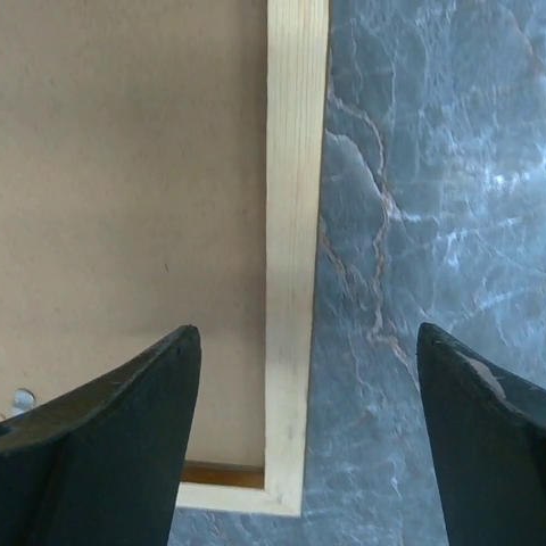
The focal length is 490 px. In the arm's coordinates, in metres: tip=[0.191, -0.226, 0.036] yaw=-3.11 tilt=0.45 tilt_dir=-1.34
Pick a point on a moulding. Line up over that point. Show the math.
Moulding: at (296, 228)
Where the gripper would land: (312, 305)
Error right in the image ≈ -0.005 m
Error up in the image ≈ 0.028 m
Image right, in the arm's axes = (cos(yaw), sin(yaw)) = (cos(-3.11), sin(-3.11)) = (-1.000, -0.032)
Image up, in the arm's axes = (-sin(yaw), cos(yaw)) = (0.032, -1.000)
Move = error right * image right + error up * image up = -0.005 * (-1.000, -0.032) + 0.028 * (0.032, -1.000) = (0.006, -0.028) m
New position = tip + move = (0.191, -0.226) + (0.006, -0.028) = (0.197, -0.254) m
Distance to move = sqrt(0.006^2 + (-0.028)^2) = 0.029 m
Lined up before the move (within 0.02 m)? 0.029 >= 0.02, so no
